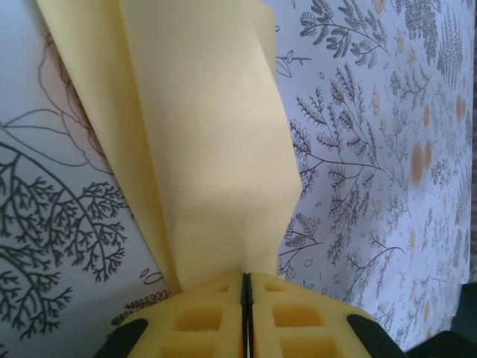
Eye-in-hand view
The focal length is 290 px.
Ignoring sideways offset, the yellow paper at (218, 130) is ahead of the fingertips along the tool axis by 12 mm.
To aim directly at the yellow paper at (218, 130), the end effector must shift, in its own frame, up.
